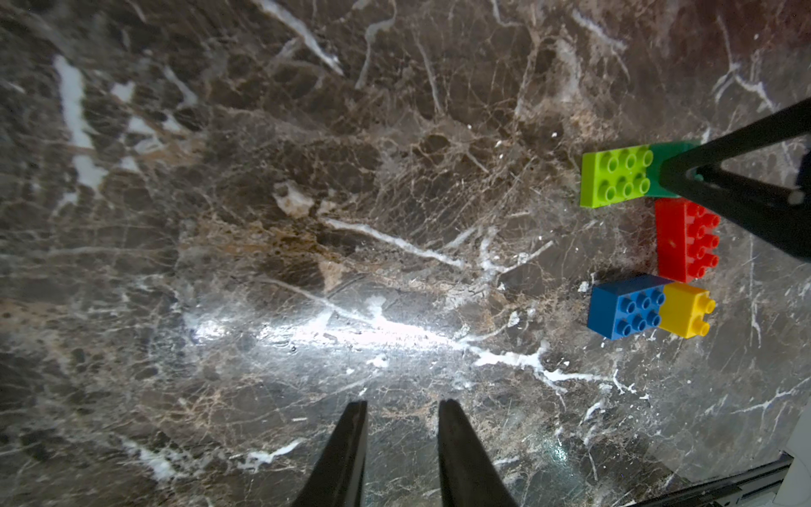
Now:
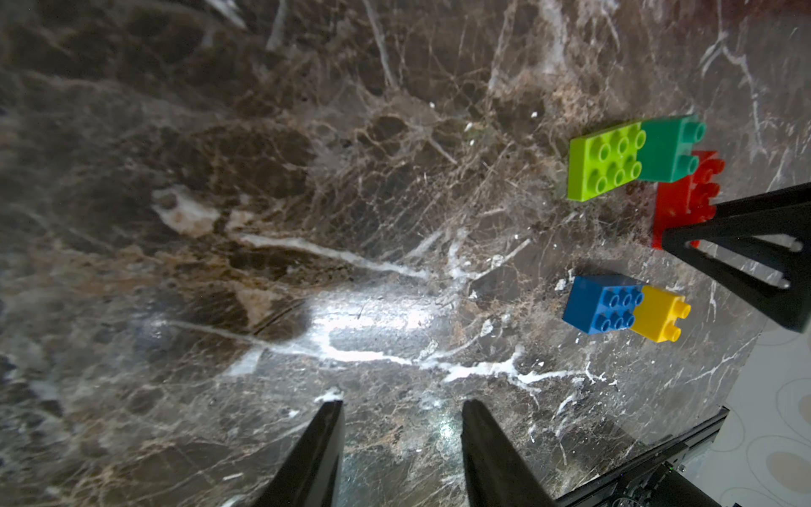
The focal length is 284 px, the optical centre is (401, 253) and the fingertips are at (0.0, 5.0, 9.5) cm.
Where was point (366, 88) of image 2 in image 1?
[420, 114]
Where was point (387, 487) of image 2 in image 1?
[421, 461]
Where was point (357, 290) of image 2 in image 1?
[405, 270]
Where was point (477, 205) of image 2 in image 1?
[505, 208]
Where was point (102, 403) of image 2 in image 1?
[222, 337]
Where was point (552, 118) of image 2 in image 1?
[570, 138]
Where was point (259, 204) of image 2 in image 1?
[340, 197]
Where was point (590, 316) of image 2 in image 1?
[610, 323]
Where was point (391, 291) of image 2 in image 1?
[432, 275]
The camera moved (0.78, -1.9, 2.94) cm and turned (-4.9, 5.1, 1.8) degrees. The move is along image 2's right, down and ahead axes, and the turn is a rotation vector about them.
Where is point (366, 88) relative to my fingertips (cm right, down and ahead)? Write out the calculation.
Same point in image 1: (420, 114)
Lens distortion: small
Without the rotation = (420, 114) rotated by (4.9, -5.1, -1.8) degrees = (390, 83)
Disparity in x = 390 - 366 = 24 px
Pixels from centre = 390 - 401 = -11 px
Depth = (focal length × move right - pixels from centre × move ahead) / disparity = (284 × 0.78 - (-11) × 2.94) / 24 = (221.52 - (-32.34)) / 24 = 253.86 / 24 = 10.6 cm
Right of the camera ≈ -1.3 cm
Down from the camera ≈ -5.8 cm
Offset = (right, down, depth) - fingertips = (-1.3, -5.8, 10.6) - (0.0, 5.0, 9.5) = (-1.3, -10.8, 1.1) cm
Is that point where the fingertips would close? no
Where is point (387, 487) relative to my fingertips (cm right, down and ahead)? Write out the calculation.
Same point in image 1: (421, 461)
Lens distortion: small
Without the rotation = (421, 461) rotated by (4.9, -5.1, -1.8) degrees = (401, 425)
Disparity in y = 425 - 487 = -62 px
Pixels from centre = 425 - 253 = 172 px
Depth = (focal length × move down - pixels from centre × move ahead) / disparity = (284 × (-1.9) - 172 × 2.94) / (-62) = (-539.6 - 505.68) / (-62) = -1045.28 / (-62) = 16.9 cm
Right of the camera ≈ -0.8 cm
Down from the camera ≈ 13.1 cm
Offset = (right, down, depth) - fingertips = (-0.8, 13.1, 16.9) - (0.0, 5.0, 9.5) = (-0.8, 8.1, 7.4) cm
Is that point where the fingertips would close? no
